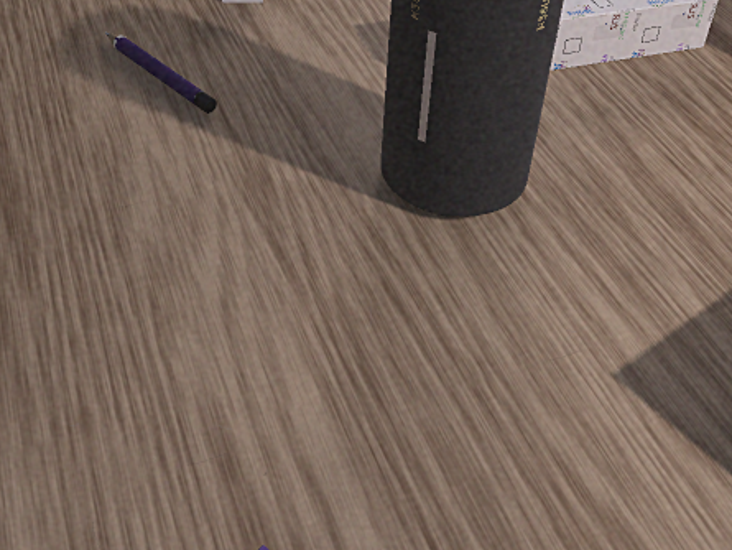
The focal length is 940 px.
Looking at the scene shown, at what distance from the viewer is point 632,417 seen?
0.42m

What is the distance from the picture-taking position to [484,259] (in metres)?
0.48

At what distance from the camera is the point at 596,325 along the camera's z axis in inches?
17.90

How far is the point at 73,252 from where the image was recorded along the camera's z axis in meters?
0.48

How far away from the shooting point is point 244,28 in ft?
2.10

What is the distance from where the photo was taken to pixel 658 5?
2.000 feet

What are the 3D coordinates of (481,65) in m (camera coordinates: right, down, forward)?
(0.054, -0.098, 0.433)

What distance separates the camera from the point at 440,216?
507mm

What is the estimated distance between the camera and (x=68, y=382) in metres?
0.42

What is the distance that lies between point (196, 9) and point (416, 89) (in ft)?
0.87

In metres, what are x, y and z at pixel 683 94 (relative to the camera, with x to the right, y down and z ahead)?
(0.208, -0.118, 0.604)

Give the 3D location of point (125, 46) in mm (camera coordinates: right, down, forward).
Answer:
(-153, -146, 600)

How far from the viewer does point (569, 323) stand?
1.492 ft
